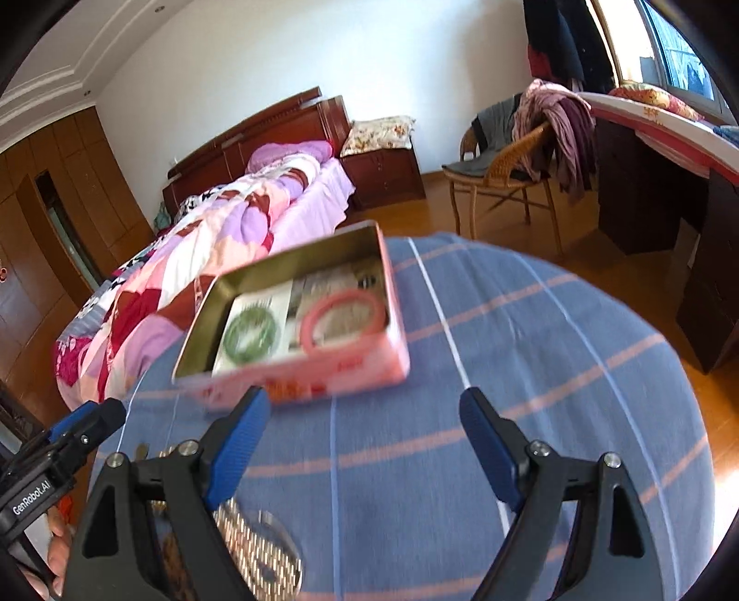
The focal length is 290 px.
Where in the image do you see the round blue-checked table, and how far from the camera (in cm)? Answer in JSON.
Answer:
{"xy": [531, 346], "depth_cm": 16.5}

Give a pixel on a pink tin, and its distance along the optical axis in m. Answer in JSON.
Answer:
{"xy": [324, 370], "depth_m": 0.178}

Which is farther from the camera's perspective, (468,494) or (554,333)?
(554,333)

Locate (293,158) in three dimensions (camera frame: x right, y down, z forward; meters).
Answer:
(-0.416, -0.964, 1.516)

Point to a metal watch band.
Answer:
(259, 546)

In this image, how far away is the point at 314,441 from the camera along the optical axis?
0.17m

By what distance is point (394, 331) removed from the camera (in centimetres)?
16.7

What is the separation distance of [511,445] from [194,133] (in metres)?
3.07

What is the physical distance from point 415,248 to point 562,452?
23.9 cm

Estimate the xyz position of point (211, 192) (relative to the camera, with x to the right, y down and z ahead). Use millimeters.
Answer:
(-1155, -959, 1827)

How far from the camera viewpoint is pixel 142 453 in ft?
0.66

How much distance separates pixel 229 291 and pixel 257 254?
1.710ft

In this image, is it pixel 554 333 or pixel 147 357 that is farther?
pixel 147 357

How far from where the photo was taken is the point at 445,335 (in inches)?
8.00

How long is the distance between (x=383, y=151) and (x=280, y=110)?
927 mm

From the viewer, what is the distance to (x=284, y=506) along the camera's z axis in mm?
144

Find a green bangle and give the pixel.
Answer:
[252,332]

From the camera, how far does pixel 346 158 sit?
1.77 metres

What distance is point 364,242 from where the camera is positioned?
0.28 m

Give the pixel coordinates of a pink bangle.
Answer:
[343,314]

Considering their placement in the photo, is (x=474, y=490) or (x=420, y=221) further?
(x=420, y=221)

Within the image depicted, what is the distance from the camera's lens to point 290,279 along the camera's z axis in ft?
1.02
